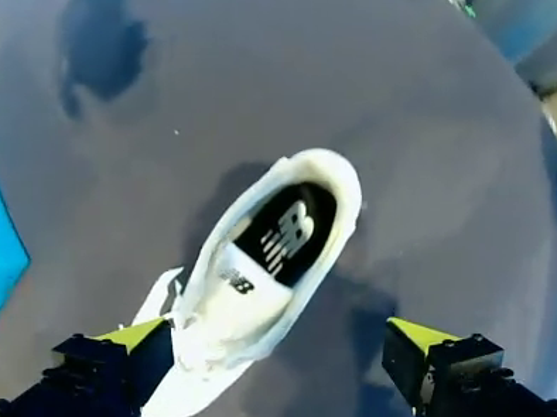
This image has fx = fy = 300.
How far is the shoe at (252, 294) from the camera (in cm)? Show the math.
Actual size: about 7.4 cm
Edges: (198, 257), (294, 323)
Apparent size = sqrt((294 - 198)^2 + (323 - 257)^2) = 116 px
Depth = focal length * actual size / apparent size = 300 * 7.4 / 116 = 19.1 cm
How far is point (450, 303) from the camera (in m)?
0.271
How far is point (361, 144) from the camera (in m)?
0.280
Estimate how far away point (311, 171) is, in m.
0.171
